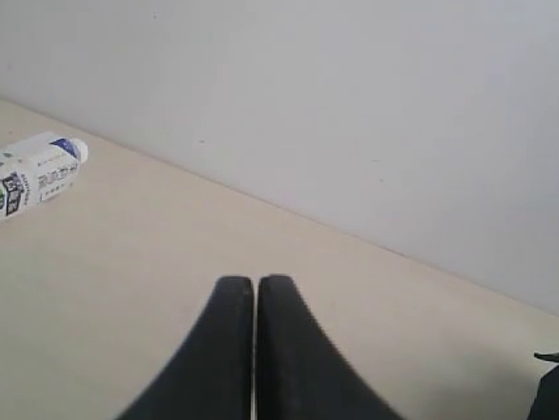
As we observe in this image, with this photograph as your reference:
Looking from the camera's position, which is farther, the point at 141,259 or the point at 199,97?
the point at 199,97

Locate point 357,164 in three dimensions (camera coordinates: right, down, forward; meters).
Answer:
(0.088, -0.052, 0.736)

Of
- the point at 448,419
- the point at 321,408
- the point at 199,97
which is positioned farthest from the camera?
the point at 199,97

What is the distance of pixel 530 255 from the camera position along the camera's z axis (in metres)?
0.758

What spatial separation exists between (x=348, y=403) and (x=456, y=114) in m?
0.646

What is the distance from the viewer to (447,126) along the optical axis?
2.281 ft

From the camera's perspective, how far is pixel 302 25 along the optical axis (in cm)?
66.5

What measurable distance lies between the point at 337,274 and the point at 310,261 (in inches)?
1.26

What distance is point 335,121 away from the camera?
2.339ft

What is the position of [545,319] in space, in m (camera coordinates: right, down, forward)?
(0.306, 0.124, 0.781)

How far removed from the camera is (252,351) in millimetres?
104

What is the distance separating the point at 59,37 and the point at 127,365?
1.345ft

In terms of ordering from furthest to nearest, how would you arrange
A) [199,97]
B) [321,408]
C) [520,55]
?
1. [199,97]
2. [520,55]
3. [321,408]

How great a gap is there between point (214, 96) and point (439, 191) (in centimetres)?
27.6

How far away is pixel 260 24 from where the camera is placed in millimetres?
672

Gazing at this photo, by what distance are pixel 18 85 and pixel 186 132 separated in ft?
0.698

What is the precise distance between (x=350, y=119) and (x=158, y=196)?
228 mm

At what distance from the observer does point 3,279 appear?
1.708ft

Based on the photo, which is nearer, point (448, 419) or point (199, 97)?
point (448, 419)

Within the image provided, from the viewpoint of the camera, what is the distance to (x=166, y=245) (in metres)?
0.636

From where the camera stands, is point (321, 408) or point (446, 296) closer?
point (321, 408)

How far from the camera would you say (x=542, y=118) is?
2.214 feet

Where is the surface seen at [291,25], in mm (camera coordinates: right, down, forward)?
(13, -195, 667)
